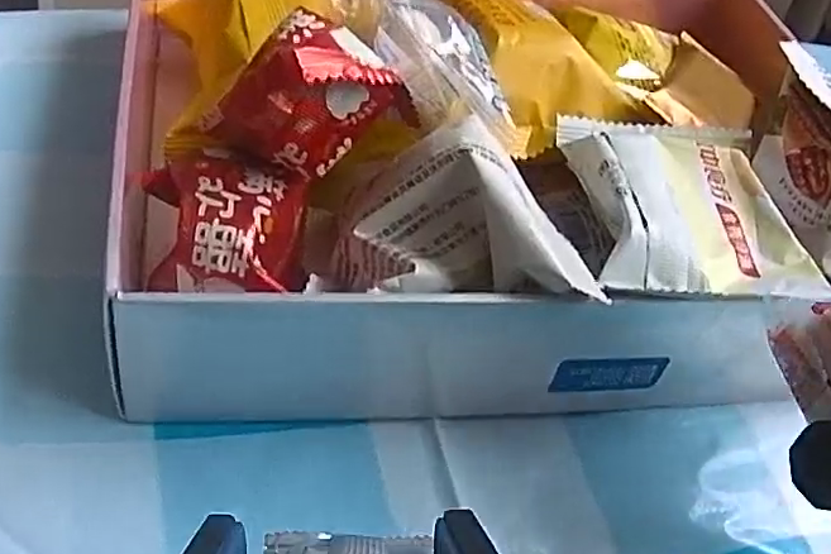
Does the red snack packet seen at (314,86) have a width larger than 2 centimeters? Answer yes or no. yes
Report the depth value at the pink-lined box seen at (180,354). Looks like 21.5 centimeters.
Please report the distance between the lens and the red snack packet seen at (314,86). Its depth is about 21.9 centimeters.
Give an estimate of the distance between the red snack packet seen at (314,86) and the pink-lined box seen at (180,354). I get 7.0 centimeters.
